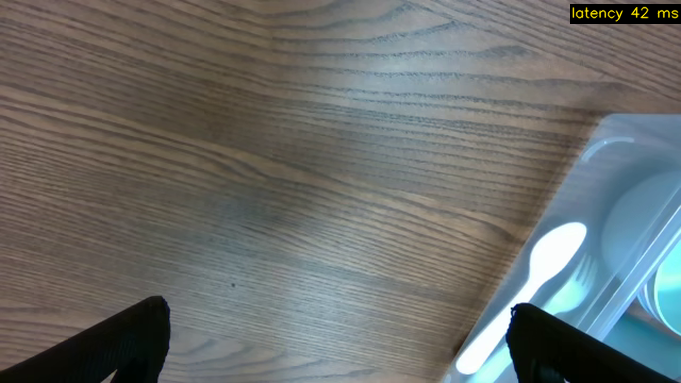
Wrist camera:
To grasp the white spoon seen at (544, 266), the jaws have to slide right.
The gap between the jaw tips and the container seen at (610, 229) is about 280mm.
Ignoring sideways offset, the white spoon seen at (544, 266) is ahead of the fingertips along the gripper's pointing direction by 158mm.
